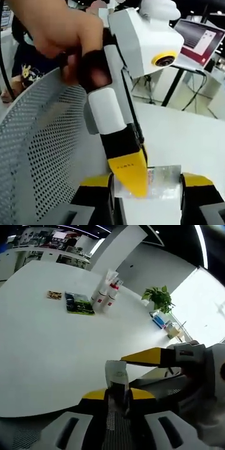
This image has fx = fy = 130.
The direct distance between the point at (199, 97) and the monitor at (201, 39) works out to 320.0 cm.
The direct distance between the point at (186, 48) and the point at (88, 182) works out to 68.9 cm.
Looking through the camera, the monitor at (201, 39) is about 44.9 cm away.
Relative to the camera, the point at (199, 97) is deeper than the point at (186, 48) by 246.5 cm.
